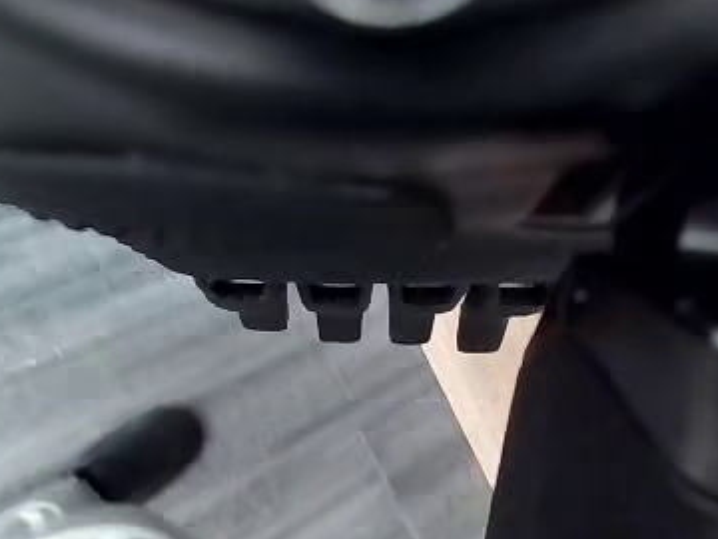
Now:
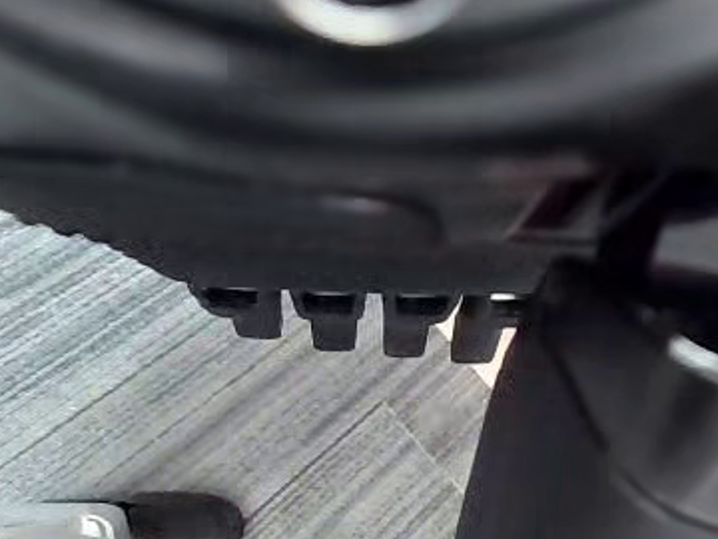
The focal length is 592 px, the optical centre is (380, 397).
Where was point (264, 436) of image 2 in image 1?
[230, 435]
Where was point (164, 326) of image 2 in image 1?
[151, 297]
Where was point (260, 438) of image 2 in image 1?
[225, 436]
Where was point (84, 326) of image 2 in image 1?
[65, 277]
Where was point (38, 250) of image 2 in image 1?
hidden
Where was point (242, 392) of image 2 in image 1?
[217, 384]
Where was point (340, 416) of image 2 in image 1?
[311, 430]
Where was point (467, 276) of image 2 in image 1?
on the gripper
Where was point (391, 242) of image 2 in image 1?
on the gripper
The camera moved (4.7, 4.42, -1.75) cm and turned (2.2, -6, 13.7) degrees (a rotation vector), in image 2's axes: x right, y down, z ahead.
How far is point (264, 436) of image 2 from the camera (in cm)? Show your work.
In image 1: (230, 435)
Lens distortion: small
With the camera's turn undone = (230, 435) rotated by (-2.2, 6, -13.7) degrees = (309, 483)
Shift in y = 483 - 436 = 47 px
Pixels from centre = 483 - 397 = 86 px
Depth = (focal length · move down - pixels from centre · move ahead) / shift = (592 · 4.42 - 86 · (-1.75)) / 47 = (2616.64 - (-150.5)) / 47 = 2767.14 / 47 = 58.9 cm
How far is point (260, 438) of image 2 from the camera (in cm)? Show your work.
In image 1: (225, 436)
Lens distortion: small
With the camera's turn undone = (225, 436) rotated by (-2.2, 6, -13.7) degrees = (305, 485)
Shift in y = 485 - 438 = 47 px
Pixels from centre = 485 - 397 = 88 px
Depth = (focal length · move down - pixels from centre · move ahead) / shift = (592 · 4.42 - 88 · (-1.75)) / 47 = (2616.64 - (-154)) / 47 = 2770.64 / 47 = 58.9 cm
